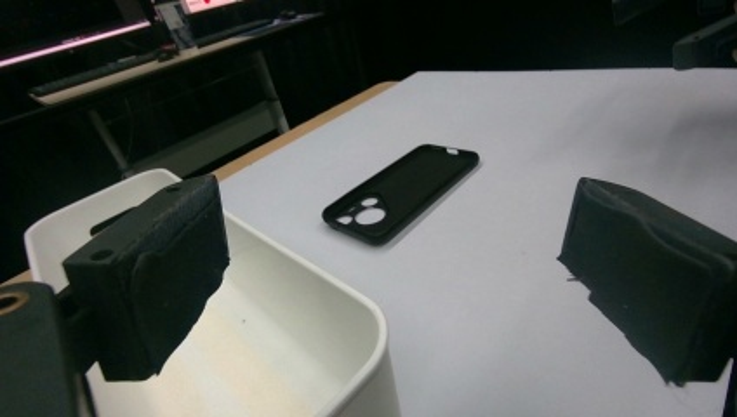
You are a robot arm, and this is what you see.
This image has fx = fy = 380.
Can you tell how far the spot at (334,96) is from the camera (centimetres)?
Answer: ~268.8 cm.
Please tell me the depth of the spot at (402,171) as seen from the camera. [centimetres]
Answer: ~41.0 cm.
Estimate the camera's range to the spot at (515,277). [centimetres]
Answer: ~25.4 cm.
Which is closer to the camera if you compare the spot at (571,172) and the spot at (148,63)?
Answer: The spot at (571,172).
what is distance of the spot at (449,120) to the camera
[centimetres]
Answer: ~50.7 cm.
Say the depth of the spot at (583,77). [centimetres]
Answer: ~53.9 cm.
